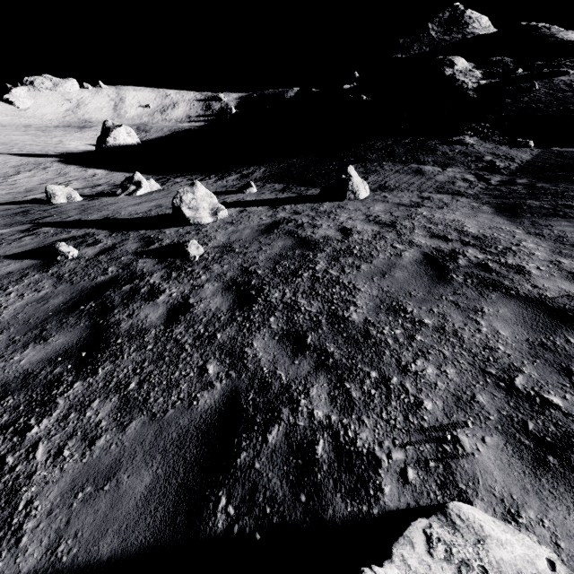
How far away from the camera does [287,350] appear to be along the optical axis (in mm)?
3367

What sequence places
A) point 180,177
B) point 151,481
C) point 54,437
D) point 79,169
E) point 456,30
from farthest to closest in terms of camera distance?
point 456,30
point 79,169
point 180,177
point 54,437
point 151,481

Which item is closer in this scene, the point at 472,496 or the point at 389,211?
the point at 472,496

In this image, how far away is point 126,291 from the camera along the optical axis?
5059 mm

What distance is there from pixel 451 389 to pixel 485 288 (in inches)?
80.0

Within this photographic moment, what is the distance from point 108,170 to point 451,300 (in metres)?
32.4

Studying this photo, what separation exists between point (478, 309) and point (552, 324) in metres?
0.72

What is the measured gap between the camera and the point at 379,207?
8.44 m

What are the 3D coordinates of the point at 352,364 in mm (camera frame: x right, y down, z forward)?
(694, 828, 3062)

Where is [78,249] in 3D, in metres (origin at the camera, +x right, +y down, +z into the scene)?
(-5.25, -0.94, 7.22)

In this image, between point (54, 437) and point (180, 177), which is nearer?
point (54, 437)

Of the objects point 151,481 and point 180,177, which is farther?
point 180,177

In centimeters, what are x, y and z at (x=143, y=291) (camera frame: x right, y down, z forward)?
(-250, 9, 501)

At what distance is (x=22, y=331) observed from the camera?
14.1 ft

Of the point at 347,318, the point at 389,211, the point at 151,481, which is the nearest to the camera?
the point at 151,481

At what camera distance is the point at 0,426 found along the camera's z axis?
2.88 m

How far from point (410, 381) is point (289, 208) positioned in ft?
24.3

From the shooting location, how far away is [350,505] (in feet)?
6.51

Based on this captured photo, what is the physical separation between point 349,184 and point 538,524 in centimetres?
922

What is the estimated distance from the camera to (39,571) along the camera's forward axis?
1.89m

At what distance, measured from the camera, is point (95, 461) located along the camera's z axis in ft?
8.16

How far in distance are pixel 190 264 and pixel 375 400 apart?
452 centimetres

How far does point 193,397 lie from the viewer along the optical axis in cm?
294
